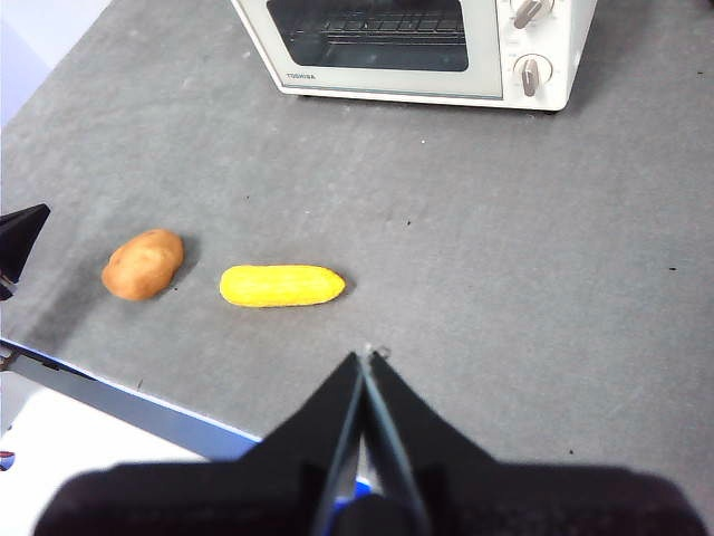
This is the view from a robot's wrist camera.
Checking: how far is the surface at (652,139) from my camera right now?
0.510 m.
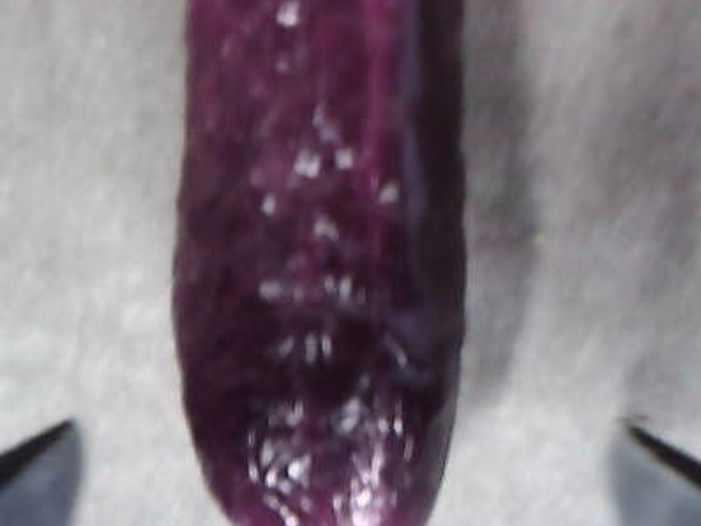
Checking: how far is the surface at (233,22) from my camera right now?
0.110 m.
